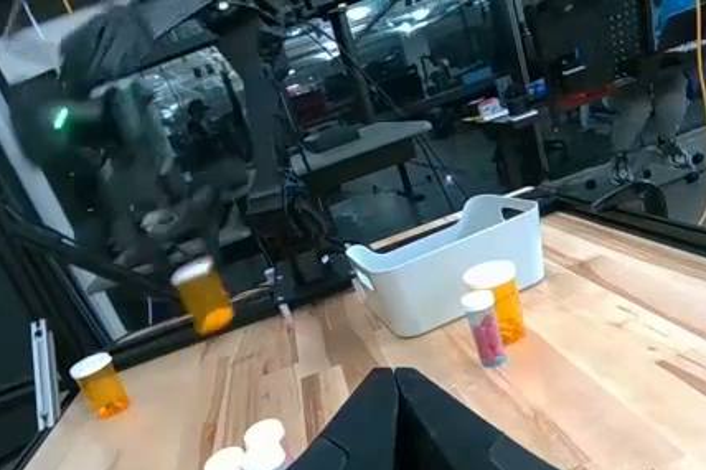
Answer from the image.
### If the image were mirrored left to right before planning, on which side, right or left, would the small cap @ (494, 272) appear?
left

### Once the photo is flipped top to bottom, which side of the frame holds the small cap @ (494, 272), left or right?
right

